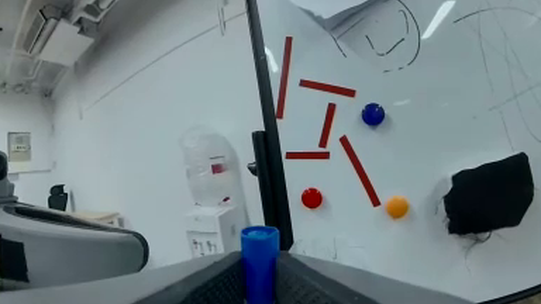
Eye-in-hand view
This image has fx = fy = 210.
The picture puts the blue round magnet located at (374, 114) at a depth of twenty-five centimetres.
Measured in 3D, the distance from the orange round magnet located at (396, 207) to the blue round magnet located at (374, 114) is twelve centimetres.
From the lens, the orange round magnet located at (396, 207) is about twenty-four centimetres away.
